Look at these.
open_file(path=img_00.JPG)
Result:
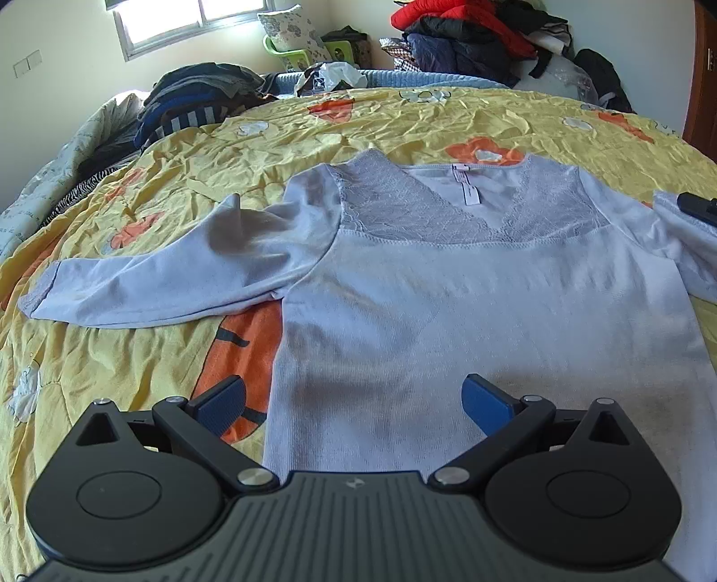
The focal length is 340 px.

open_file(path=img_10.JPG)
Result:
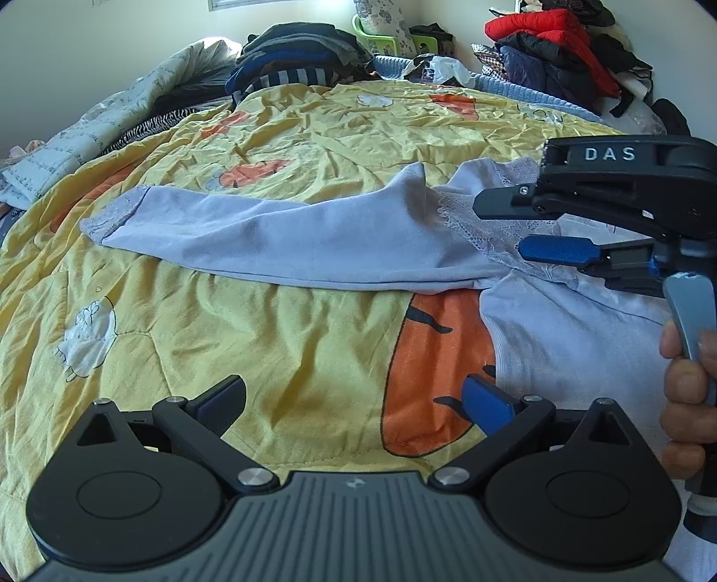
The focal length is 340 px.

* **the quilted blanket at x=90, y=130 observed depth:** 0.569 m
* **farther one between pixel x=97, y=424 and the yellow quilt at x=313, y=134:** the yellow quilt at x=313, y=134
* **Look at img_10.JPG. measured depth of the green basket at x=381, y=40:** 1.552 m
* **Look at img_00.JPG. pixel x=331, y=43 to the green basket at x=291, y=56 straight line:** 0.438 m
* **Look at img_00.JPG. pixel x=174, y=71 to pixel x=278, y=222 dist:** 0.642 m
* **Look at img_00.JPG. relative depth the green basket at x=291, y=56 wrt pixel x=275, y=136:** 1.145 m
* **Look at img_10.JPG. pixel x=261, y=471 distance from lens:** 0.061 m
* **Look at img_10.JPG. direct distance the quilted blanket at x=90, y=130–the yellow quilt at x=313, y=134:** 0.680 m
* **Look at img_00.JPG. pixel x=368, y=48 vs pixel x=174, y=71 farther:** pixel x=368, y=48
